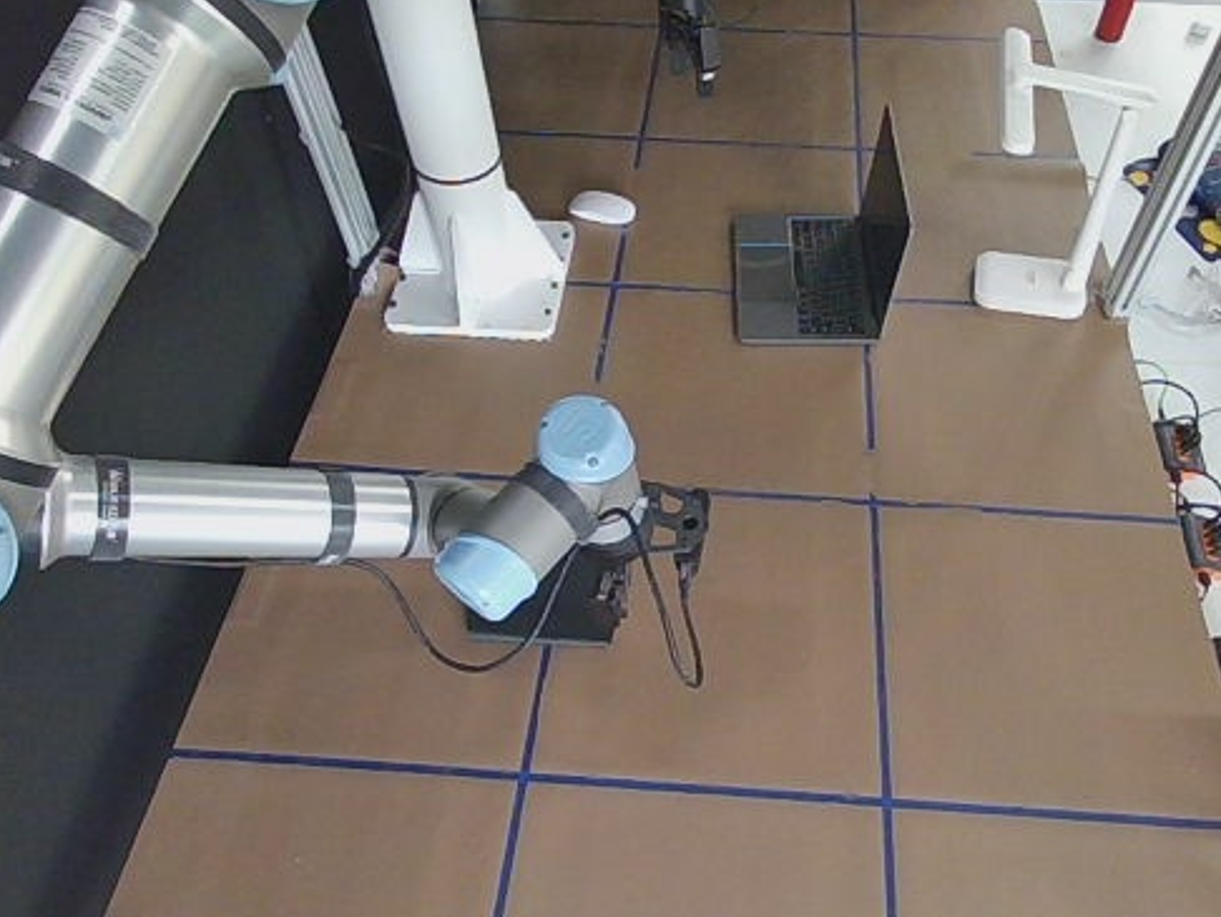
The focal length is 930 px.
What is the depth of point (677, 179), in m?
1.640
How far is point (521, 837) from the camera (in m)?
0.983
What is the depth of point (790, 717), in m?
1.062
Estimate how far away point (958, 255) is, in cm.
153.0
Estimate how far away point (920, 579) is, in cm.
116.8
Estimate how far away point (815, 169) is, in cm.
165.9
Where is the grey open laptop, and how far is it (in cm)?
(815, 280), 147.4 cm
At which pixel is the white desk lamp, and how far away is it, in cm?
(1016, 282), 145.4 cm
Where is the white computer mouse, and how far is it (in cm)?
(604, 207), 156.1 cm
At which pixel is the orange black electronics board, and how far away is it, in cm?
(1204, 533), 128.9 cm
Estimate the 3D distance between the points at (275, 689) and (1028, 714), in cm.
87.4
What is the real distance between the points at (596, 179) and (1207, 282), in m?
1.095
